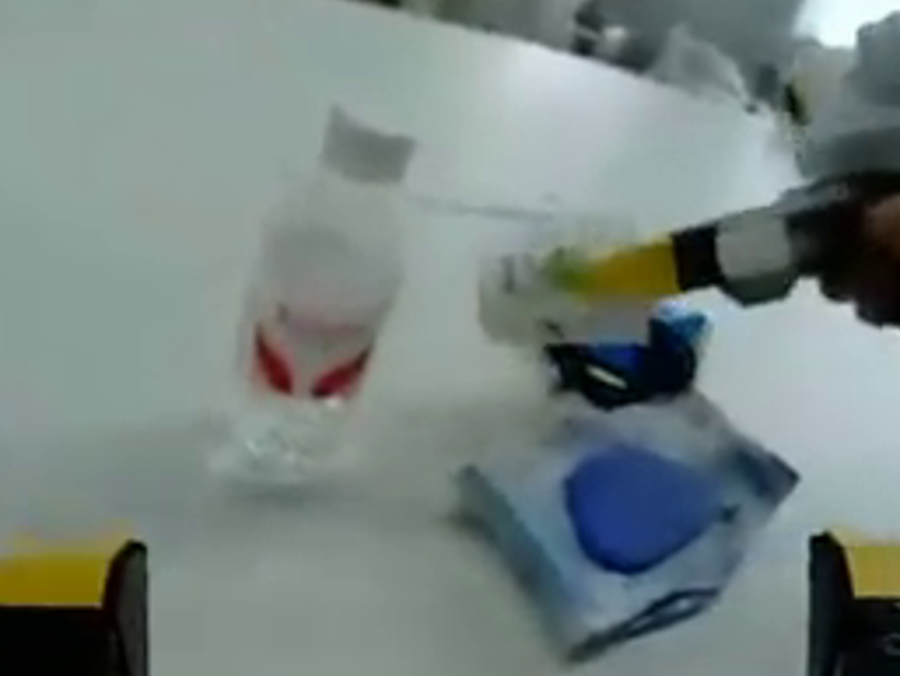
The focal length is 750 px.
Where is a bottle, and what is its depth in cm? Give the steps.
Position in the image: (327, 271)
Edge pixels: (254, 285), (383, 317)
Apparent size = √((383 - 254)² + (317 - 285)²) = 133 px
Physical size ≈ 5.1 cm
Depth = focal length × physical size / apparent size = 750 × 5.1 / 133 = 28.8 cm
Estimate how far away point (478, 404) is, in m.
0.42
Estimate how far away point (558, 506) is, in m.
0.36
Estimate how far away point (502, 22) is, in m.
3.37
